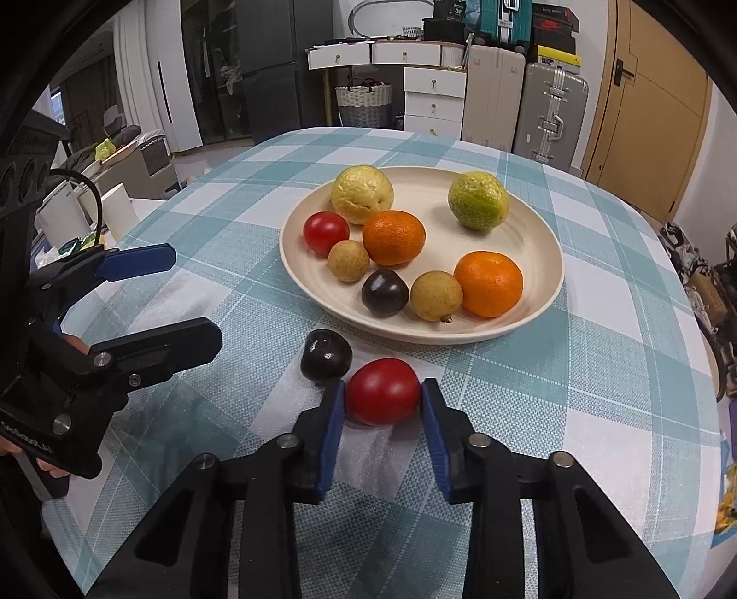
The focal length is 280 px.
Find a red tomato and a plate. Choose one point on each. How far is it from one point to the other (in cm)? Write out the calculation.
Red tomato: at (382, 394), depth ~ 10.8 cm
Plate: at (525, 237), depth ~ 20.4 cm
Gap across the image ~ 15.2 cm
Depth gap = 20.4 - 10.8 = 9.6 cm
Total distance = sqrt(gap across the image**2 + depth gap**2) = sqrt(15.2**2 + 9.6**2) = 18.0 cm
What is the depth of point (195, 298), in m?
0.177
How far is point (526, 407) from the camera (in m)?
0.128
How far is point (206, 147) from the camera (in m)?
2.679
